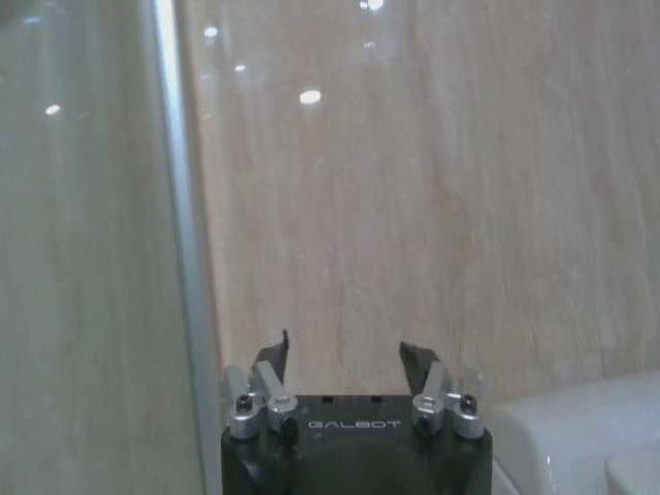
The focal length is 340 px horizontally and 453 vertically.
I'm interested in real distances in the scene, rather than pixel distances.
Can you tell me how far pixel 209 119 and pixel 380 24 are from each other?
25.9 centimetres

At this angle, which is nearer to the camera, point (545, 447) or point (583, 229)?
point (545, 447)

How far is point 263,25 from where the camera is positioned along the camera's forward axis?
0.477 metres

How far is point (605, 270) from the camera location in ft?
1.520

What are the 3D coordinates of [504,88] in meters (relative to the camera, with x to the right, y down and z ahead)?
(0.232, -0.169, 0.457)

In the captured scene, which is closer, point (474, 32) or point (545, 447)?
point (545, 447)

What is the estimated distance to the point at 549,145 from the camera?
0.447 metres

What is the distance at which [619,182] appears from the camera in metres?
0.458

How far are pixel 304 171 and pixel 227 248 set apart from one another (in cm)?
12.1

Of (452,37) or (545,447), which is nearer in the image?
(545,447)

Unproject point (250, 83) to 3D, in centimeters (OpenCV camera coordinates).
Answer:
(-11.9, -17.7, 46.7)

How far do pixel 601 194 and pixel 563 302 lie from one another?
127mm

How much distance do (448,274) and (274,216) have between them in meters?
0.212

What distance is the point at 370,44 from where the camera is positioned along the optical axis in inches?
18.63

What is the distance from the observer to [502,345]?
1.436ft

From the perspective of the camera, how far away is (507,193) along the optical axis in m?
0.430

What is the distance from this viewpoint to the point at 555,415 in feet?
1.143

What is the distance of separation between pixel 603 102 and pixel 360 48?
34.1 cm

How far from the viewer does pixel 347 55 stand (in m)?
0.472

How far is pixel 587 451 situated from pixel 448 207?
0.738 feet

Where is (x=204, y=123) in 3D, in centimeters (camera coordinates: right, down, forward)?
(-17.7, -13.1, 45.2)
